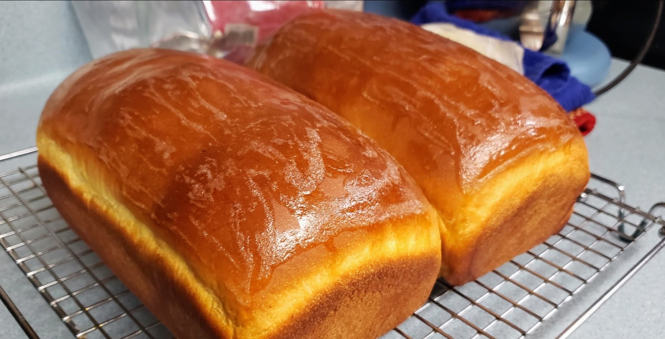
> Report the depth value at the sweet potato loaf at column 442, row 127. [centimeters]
40.4 centimeters
